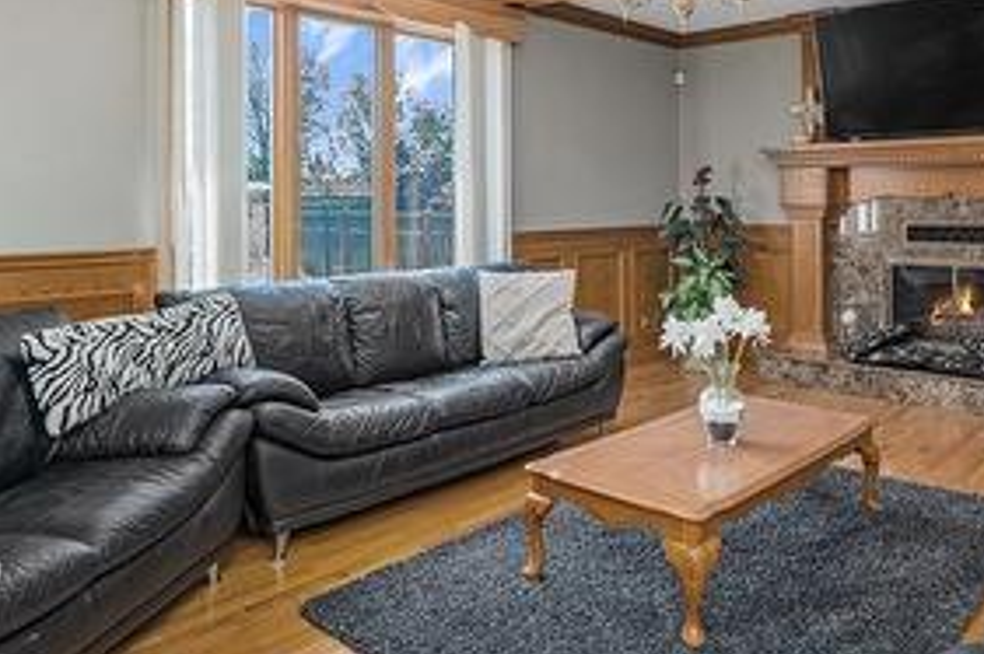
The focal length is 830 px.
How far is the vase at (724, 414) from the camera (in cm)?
301.6
